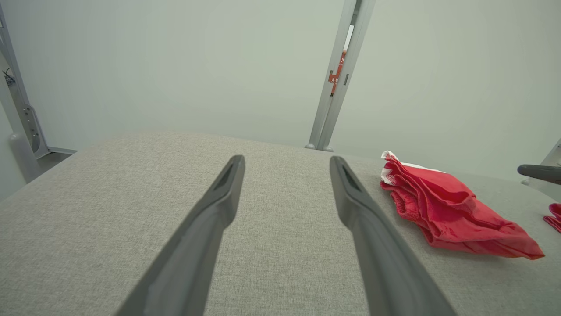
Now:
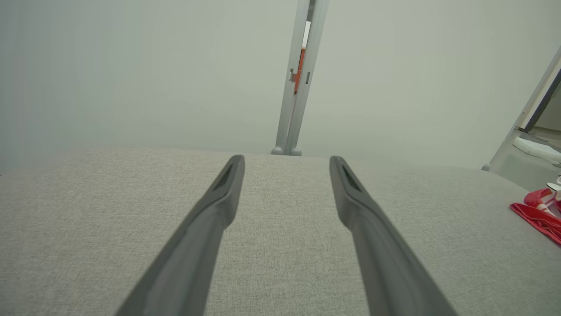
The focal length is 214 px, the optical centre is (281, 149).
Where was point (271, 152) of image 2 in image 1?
[305, 147]
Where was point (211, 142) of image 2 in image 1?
[249, 134]
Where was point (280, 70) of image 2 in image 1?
[319, 71]
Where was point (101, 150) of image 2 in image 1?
[166, 132]
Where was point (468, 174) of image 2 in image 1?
[504, 184]
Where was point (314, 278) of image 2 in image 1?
[352, 253]
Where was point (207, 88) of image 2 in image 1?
[251, 84]
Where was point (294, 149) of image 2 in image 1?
[326, 147]
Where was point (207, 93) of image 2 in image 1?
[250, 89]
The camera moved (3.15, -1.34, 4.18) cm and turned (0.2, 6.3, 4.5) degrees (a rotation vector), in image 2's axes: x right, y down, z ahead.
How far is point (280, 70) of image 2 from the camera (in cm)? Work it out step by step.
In image 1: (319, 71)
Lens distortion: small
With the camera's turn undone = (319, 71) rotated by (-0.2, -6.3, -4.5) degrees = (289, 71)
Parallax in x = 289 - 280 = 9 px, too small to triangulate
Depth by eye ≈ 63.7 cm
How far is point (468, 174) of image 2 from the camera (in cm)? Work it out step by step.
In image 1: (504, 184)
Lens distortion: too large to triangulate
Depth by eye ≈ 51.7 cm
